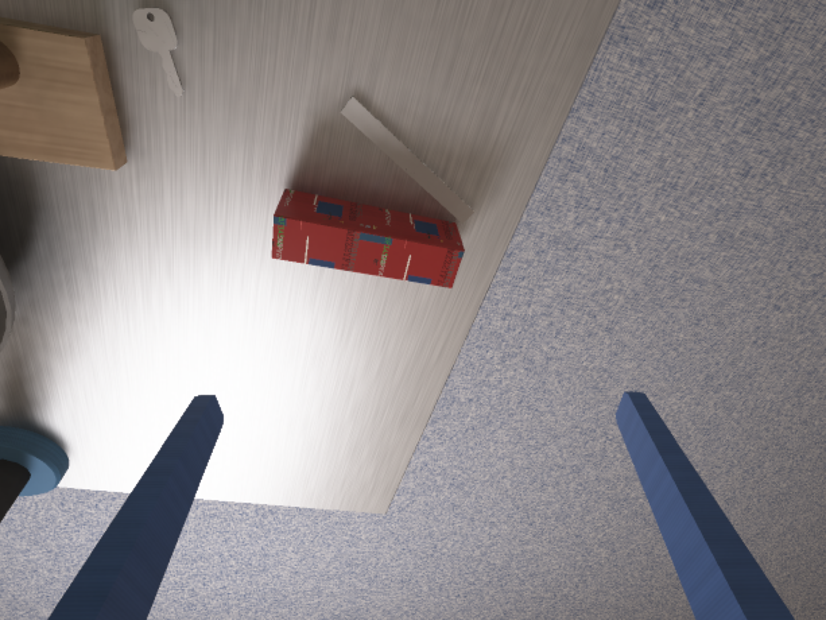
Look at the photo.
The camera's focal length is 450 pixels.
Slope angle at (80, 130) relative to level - 0°
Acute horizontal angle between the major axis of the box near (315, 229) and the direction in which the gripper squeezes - 14°
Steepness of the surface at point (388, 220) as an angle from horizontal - 90°
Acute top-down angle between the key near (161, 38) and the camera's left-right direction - 86°
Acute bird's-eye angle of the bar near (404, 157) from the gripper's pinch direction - 44°
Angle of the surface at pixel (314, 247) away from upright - 90°
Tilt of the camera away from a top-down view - 36°
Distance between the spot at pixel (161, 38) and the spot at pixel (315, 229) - 0.13 m
